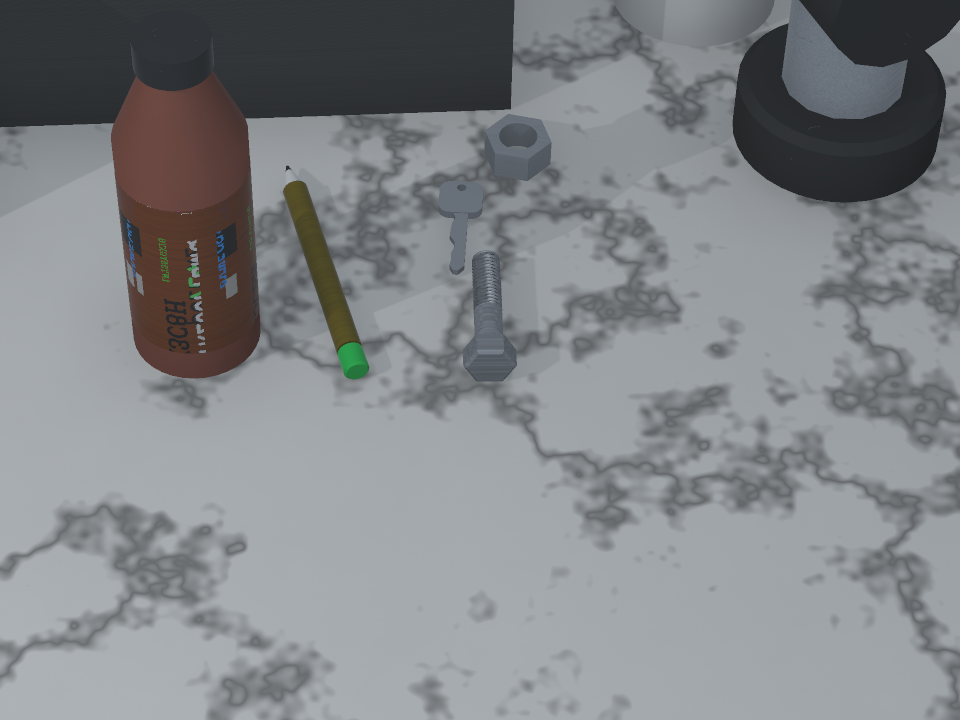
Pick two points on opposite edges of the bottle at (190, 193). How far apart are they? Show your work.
Real size ~ 5.1 cm
Edges: (118, 200), (251, 188)
Size in the image = sqrt((251 - 118)**2 + (200 - 188)**2) = 134 px
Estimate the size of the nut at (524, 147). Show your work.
Real size ~ 2.8 cm
Edges: (485, 145), (550, 149)
Size in the image = sqrt((550 - 485)**2 + (149 - 145)**2) = 65 px
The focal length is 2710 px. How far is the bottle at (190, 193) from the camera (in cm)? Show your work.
Distance from the camera = focal length * real size / size in the image = 2710 * 5.1 / 134 = 103.1 cm
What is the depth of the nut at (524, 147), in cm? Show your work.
Distance from the camera = focal length * real size / size in the image = 2710 * 2.8 / 65 = 116.7 cm
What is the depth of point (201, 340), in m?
1.079
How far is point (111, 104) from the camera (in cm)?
118.7
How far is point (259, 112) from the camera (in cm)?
119.7
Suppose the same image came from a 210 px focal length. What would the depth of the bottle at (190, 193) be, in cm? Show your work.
Distance from the camera = focal length * real size / size in the image = 210 * 5.1 / 134 = 8.0 cm
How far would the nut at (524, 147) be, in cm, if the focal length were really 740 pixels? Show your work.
Distance from the camera = focal length * real size / size in the image = 740 * 2.8 / 65 = 31.9 cm
